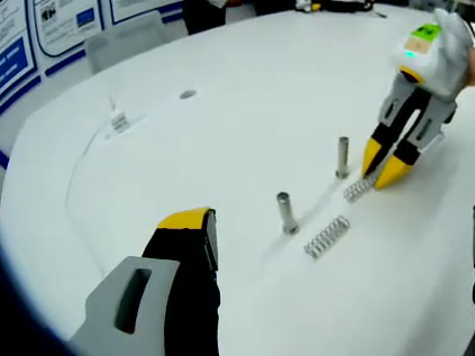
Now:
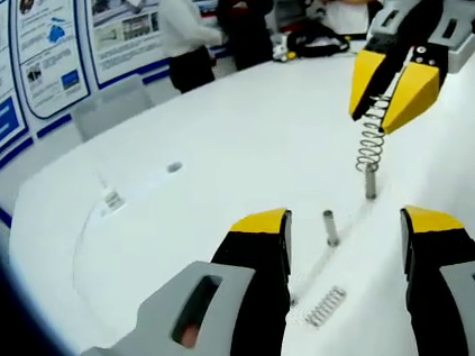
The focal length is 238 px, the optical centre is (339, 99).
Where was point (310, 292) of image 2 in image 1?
[312, 221]
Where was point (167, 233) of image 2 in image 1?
[173, 154]
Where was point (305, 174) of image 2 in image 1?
[320, 111]
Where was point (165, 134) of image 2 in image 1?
[181, 65]
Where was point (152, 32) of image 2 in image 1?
out of view
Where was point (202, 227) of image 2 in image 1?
[210, 150]
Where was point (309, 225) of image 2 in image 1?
[319, 156]
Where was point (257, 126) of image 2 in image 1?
[276, 64]
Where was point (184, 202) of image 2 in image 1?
[195, 126]
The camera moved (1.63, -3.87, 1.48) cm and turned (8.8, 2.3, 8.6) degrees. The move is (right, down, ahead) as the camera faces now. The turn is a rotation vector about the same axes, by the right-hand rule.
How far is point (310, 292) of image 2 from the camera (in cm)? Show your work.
Same point in image 1: (312, 221)
Lens distortion: too large to triangulate
Depth ≈ 19.2 cm
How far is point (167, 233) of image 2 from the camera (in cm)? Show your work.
Same point in image 1: (173, 154)
Lens distortion: too large to triangulate
Depth ≈ 24.9 cm
